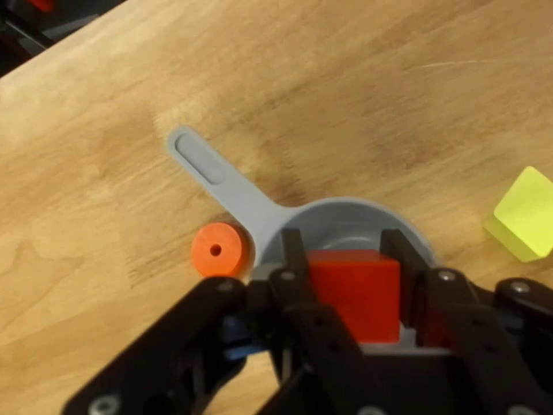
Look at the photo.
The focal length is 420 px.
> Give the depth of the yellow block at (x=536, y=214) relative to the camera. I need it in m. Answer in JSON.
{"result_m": 0.196}
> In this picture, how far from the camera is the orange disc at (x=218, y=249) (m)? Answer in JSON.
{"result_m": 0.268}
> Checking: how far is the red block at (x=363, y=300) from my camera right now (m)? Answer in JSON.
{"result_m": 0.149}
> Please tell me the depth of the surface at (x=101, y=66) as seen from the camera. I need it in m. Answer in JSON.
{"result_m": 0.335}
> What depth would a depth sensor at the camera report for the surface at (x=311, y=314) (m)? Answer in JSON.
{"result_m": 0.101}
